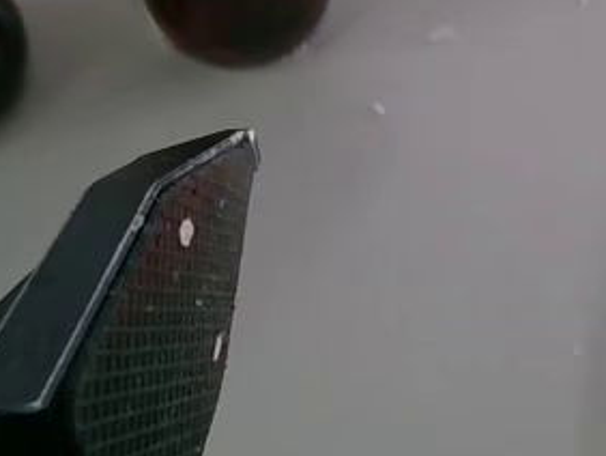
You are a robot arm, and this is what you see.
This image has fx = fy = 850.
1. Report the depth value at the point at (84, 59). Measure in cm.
About 25.1 cm
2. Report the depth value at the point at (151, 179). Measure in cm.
About 8.1 cm
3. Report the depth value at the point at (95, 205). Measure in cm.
About 7.8 cm
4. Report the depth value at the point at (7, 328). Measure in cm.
About 6.8 cm
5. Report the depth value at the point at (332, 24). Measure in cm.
About 25.4 cm
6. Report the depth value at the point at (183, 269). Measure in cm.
About 8.2 cm
